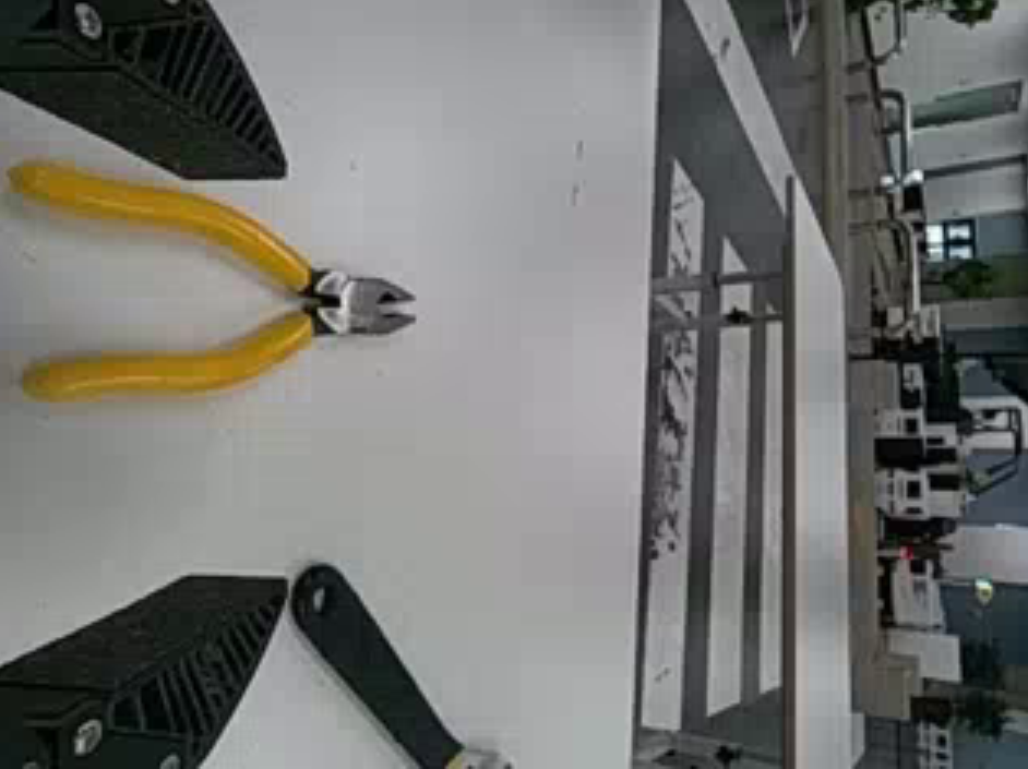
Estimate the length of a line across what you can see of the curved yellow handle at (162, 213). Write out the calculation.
Real size ≈ 9.4 cm
Edge pixels: (21, 164), (305, 263)
Size in pixels = √((305 - 21)² + (263 - 164)²) = 301 px
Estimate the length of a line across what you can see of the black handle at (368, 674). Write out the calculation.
Real size ≈ 2.2 cm
Edge pixels: (351, 688), (395, 654)
Size in pixels = √((395 - 351)² + (688 - 654)²) = 56 px
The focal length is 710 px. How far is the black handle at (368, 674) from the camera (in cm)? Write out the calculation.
Depth = focal length × real size / size in pixels = 710 × 2.2 / 56 = 27.9 cm
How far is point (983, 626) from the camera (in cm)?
1084.3
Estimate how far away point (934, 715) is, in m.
10.876
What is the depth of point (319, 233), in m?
0.289
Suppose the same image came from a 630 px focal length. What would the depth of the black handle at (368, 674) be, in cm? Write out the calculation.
Depth = focal length × real size / size in pixels = 630 × 2.2 / 56 = 24.8 cm
